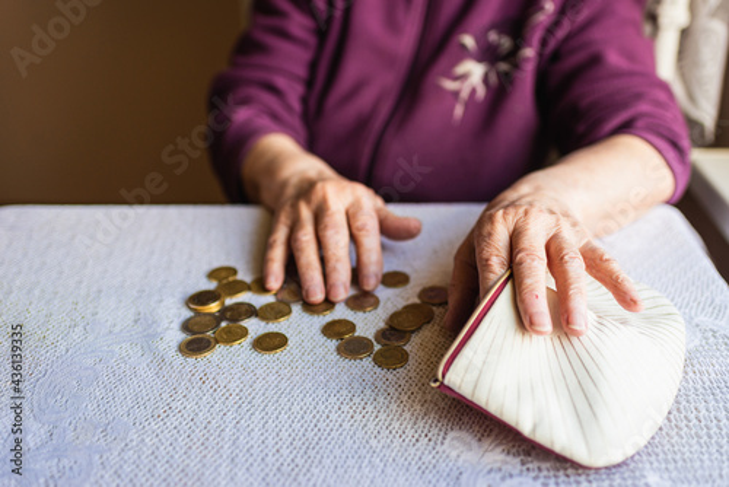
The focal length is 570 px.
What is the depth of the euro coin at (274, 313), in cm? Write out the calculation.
Opposite edges: (257, 314), (292, 309)
Real span ≈ 3.6 cm
Span in pixels = √((292 - 257)² + (314 - 309)²) = 35 px
Depth = focal length × real span / span in pixels = 570 × 3.6 / 35 = 58.6 cm
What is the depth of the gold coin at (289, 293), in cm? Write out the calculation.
Opposite edges: (275, 295), (301, 295)
Real span ≈ 2.9 cm
Span in pixels = 301 - 275 = 26 px
Depth = focal length × real span / span in pixels = 570 × 2.9 / 26 = 63.6 cm
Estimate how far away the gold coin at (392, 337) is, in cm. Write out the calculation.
Opposite edges: (374, 336), (411, 337)
Real span ≈ 3.5 cm
Span in pixels = √((411 - 374)² + (337 - 336)²) = 37 px
Depth = focal length × real span / span in pixels = 570 × 3.5 / 37 = 53.9 cm
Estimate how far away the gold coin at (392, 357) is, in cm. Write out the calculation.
Opposite edges: (372, 357), (408, 357)
Real span ≈ 3.3 cm
Span in pixels = 408 - 372 = 36 px
Depth = focal length × real span / span in pixels = 570 × 3.3 / 36 = 52.2 cm
